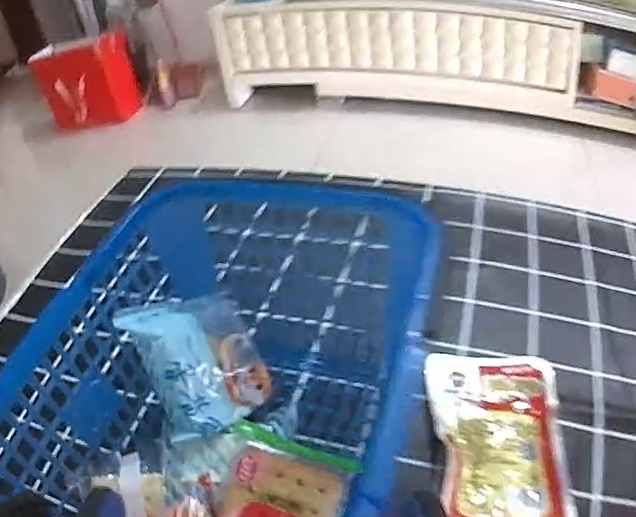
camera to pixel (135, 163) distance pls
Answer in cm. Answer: Roughly 159.5 centimetres from the viewpoint.
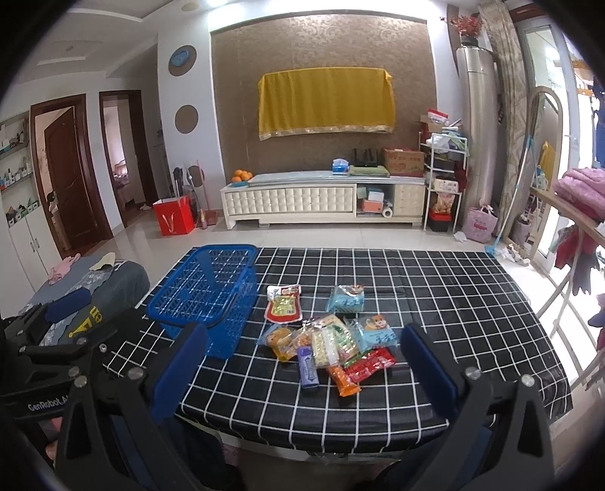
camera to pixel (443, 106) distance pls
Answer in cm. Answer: Roughly 151.6 centimetres from the viewpoint.
